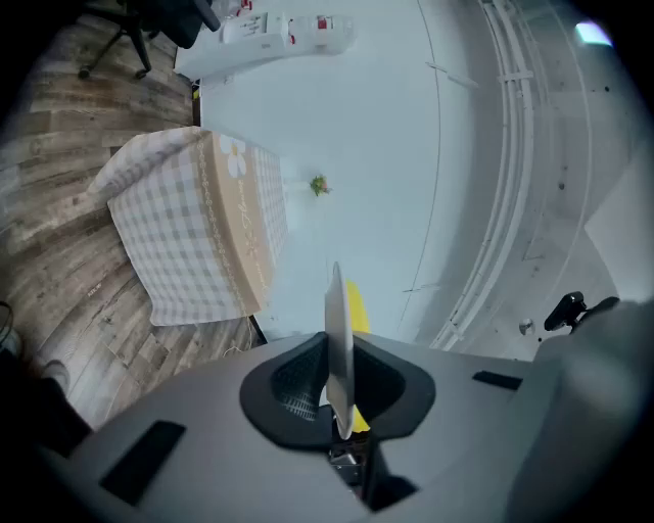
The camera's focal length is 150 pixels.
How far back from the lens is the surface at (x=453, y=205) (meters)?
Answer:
1.25 m
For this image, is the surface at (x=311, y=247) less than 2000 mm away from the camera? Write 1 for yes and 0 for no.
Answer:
1
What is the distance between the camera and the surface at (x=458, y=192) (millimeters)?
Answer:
1185 mm
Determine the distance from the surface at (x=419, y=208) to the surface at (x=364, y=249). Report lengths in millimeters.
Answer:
621 mm
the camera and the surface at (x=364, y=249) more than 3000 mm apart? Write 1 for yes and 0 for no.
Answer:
0
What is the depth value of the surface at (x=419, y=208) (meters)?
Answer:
1.22 m
